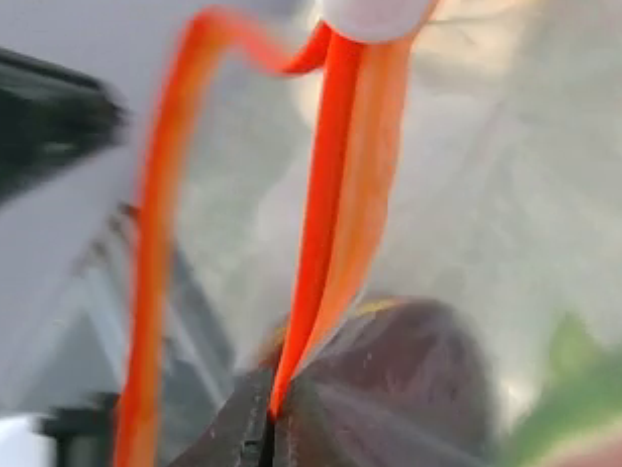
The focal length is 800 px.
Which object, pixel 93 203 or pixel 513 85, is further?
pixel 93 203

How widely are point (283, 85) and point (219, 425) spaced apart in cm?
57.3

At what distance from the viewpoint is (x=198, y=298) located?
0.663 meters

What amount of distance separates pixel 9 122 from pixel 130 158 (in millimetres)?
566

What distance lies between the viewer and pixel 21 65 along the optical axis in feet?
0.600

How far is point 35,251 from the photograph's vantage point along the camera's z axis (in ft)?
2.475

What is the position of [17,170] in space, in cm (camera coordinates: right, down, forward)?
(-6.9, -1.5, 18.7)

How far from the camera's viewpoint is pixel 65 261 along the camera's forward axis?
0.777 metres

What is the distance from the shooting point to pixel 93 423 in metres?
0.485

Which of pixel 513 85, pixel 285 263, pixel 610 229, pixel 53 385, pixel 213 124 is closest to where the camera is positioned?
pixel 610 229

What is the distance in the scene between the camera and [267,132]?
66.3cm

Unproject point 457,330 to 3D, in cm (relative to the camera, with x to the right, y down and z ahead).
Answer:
(9.1, 6.0, 49.0)

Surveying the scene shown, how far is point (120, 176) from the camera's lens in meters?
0.747

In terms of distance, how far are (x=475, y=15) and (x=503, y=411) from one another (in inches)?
10.58

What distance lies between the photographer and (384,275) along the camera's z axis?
54.4 centimetres

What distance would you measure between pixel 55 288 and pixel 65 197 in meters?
0.108

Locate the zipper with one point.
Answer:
(342,182)

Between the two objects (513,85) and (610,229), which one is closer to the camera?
(610,229)
